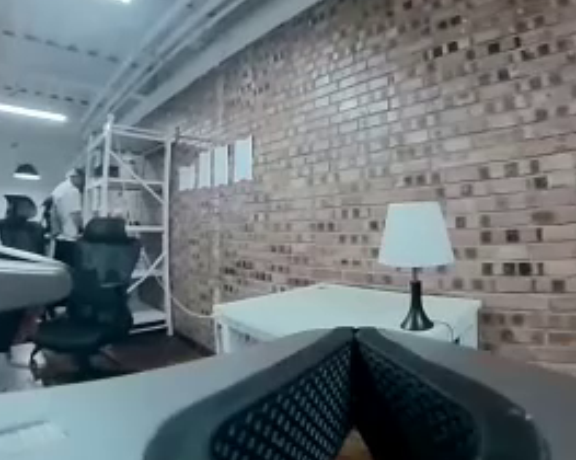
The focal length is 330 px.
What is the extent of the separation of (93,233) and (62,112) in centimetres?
390.4

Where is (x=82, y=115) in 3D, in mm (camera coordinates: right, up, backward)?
(-3459, 1742, -4958)

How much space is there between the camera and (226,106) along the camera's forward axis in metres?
2.39

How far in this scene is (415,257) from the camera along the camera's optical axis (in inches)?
31.39

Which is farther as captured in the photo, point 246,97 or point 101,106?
point 101,106

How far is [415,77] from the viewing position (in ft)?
4.05

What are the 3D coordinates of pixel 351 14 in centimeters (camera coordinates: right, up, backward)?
(30.4, 113.8, -148.3)

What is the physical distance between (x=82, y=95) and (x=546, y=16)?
5817 millimetres

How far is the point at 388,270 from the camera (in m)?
1.39

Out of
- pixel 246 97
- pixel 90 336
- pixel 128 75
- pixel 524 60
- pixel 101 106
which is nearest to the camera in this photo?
pixel 524 60

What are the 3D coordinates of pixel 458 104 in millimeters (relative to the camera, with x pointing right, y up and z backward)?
(658, 481, -1098)

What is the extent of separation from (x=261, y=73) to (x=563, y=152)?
6.069 feet

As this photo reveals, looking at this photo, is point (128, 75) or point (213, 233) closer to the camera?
point (213, 233)

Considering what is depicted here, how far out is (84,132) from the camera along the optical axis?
16.154ft

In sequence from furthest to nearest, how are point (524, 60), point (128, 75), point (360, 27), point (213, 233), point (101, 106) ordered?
point (101, 106) → point (128, 75) → point (213, 233) → point (360, 27) → point (524, 60)

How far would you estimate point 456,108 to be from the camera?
1.11 metres

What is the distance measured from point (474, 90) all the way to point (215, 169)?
1.91 meters

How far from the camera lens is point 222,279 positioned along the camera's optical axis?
2.43 meters

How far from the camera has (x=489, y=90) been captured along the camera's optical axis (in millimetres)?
1001

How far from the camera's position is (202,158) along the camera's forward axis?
2.65m

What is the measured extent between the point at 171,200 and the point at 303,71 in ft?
6.25

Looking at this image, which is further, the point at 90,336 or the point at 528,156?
the point at 90,336

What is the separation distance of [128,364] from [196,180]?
1506 mm
